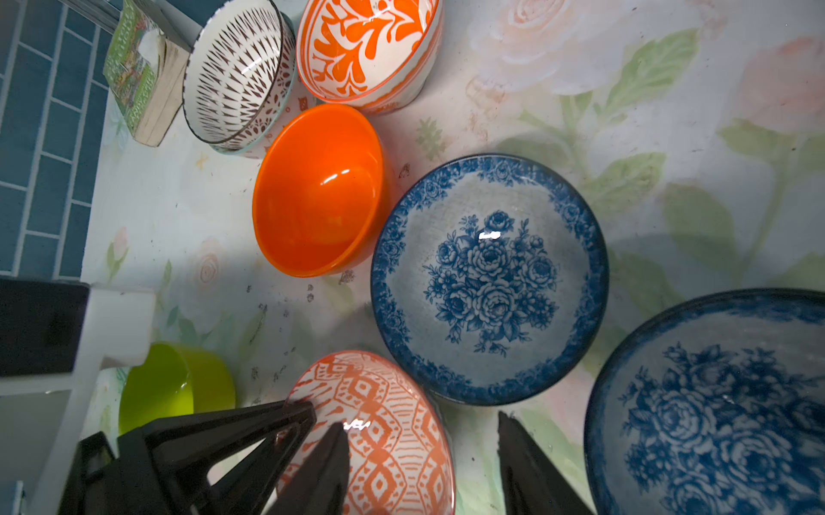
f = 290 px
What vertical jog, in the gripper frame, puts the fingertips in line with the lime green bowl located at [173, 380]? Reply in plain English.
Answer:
The up/down offset of the lime green bowl located at [173, 380] from the tool axis, in gripper coordinates, is 0.132 m down.
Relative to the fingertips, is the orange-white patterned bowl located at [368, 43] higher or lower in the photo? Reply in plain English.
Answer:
The orange-white patterned bowl located at [368, 43] is higher in the photo.
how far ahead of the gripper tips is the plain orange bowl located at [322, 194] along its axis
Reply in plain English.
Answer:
0.172 m along the approach axis.
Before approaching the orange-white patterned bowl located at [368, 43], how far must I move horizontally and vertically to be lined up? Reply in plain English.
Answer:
The offset is 0.043 m to the left and 0.135 m up.
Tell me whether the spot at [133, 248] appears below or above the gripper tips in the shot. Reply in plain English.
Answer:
The spot at [133, 248] appears above the gripper tips in the shot.
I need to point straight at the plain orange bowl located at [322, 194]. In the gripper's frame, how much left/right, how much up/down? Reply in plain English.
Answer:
The in-plane displacement from the gripper axis to the plain orange bowl located at [322, 194] amounts to 0.079 m to the left and 0.032 m up.
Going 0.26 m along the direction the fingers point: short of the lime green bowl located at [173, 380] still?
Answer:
No.
